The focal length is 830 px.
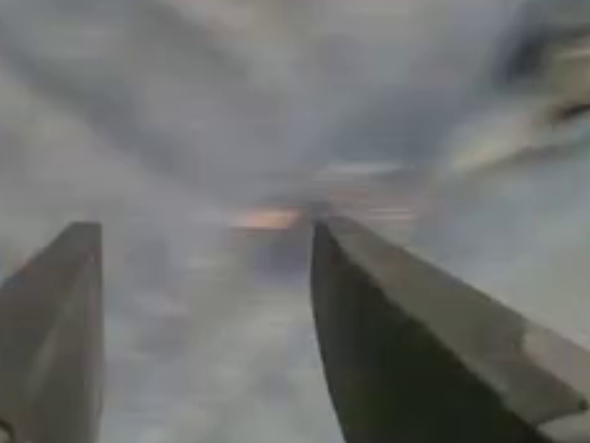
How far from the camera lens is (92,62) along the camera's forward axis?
211 millimetres

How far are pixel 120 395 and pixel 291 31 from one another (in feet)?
0.368

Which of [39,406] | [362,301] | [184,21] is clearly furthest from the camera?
[184,21]

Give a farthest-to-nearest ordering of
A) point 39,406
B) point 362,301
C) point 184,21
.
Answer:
point 184,21 → point 362,301 → point 39,406

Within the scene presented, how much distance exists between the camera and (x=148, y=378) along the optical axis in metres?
0.237

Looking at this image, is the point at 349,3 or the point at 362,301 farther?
the point at 349,3

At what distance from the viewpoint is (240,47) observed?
0.220 metres

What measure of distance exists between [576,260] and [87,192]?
17.2 centimetres

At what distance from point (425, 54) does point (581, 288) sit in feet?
0.367

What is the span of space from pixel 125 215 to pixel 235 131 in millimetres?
38

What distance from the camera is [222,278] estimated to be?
0.241 metres

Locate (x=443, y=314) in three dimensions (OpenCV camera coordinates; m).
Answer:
(0.013, 0.008, 0.082)

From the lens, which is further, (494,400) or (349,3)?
(349,3)

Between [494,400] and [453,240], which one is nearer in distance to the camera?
[494,400]

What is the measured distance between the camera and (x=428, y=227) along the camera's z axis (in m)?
0.270

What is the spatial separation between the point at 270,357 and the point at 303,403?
0.82 inches

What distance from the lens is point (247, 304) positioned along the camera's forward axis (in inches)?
9.71

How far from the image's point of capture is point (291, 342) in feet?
0.846

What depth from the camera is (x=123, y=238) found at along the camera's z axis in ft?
0.733

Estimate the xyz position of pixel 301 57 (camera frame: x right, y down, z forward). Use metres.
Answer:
(0.001, -0.045, 0.228)

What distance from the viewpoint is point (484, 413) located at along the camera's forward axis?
7.0 cm

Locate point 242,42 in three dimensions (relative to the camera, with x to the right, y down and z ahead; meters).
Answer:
(-0.014, -0.048, 0.220)

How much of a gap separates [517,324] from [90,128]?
15.3cm
